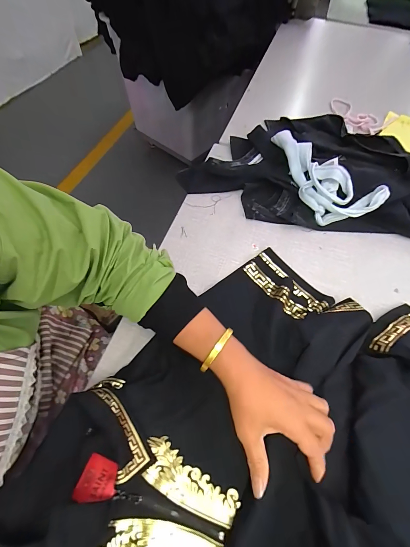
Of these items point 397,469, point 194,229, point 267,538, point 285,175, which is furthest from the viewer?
point 285,175

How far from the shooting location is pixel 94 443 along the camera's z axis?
0.349 m

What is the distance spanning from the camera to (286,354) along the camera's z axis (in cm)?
41.5

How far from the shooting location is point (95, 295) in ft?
1.075

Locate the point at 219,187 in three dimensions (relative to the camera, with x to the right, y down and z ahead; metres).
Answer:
(0.033, -0.199, 0.611)

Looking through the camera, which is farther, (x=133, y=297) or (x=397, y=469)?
(x=397, y=469)

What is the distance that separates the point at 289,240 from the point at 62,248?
1.430 feet

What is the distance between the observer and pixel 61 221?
27.0 centimetres

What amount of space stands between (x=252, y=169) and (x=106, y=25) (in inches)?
46.06

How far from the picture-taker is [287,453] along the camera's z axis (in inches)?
13.98

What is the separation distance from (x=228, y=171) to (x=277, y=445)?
547mm

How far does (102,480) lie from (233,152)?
0.730 metres

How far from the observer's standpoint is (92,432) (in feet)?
1.162

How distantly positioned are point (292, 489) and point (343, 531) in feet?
0.202

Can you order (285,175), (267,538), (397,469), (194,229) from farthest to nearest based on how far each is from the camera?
(285,175), (194,229), (397,469), (267,538)

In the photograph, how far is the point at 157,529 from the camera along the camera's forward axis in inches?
12.43

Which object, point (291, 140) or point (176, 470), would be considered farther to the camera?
point (291, 140)

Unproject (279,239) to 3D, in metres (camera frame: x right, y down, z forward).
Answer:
(0.157, -0.072, 0.559)

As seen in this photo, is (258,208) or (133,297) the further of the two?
(258,208)

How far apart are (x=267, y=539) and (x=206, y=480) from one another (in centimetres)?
8.6

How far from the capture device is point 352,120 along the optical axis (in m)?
0.796

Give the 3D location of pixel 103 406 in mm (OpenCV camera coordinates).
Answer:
(-130, 171, 343)

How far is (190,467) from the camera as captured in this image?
1.141ft
